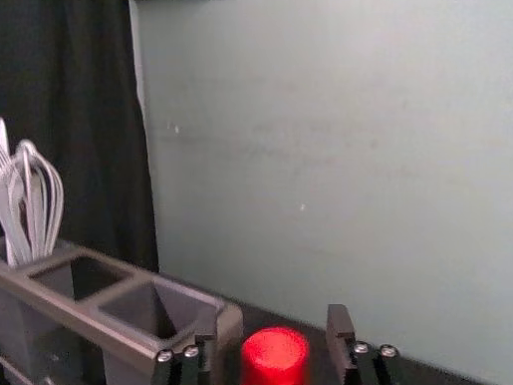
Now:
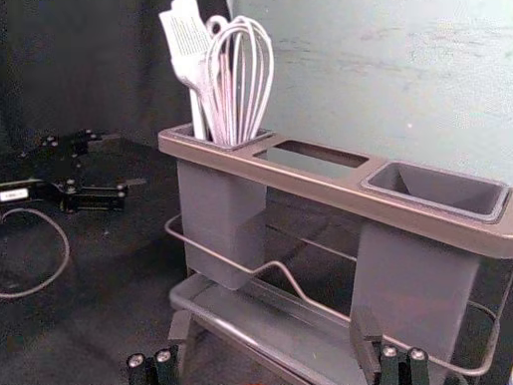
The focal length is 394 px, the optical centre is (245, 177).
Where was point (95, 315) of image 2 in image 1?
out of view
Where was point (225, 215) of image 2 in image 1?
[21, 329]
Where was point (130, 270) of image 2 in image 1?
out of view
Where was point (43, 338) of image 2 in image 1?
out of view
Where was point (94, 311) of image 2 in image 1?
out of view
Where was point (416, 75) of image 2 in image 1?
[303, 161]
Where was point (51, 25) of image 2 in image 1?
out of view
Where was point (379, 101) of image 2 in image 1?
[275, 184]
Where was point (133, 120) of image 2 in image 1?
hidden
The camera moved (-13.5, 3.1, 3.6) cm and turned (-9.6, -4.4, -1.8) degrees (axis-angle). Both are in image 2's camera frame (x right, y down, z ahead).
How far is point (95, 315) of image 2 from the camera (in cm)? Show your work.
In image 1: out of view, so can't triangulate
Estimated depth ≈ 34.3 cm
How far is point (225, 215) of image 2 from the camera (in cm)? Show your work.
In image 1: (21, 329)
Lens distortion: small
Corrected for the turn = (21, 329) rotated by (9.6, 4.4, 1.8) degrees = (65, 247)
Disparity in x = 65 − 225 = -160 px
Pixels from centre = 65 − 245 = -180 px
Depth = (focal length × move right − pixels from centre × move ahead) ÷ disparity = (394 × (-13.5) − (-180) × 3.6) ÷ (-160) = (-5319 − (-648)) ÷ (-160) = -4671 ÷ (-160) = 29.2 cm
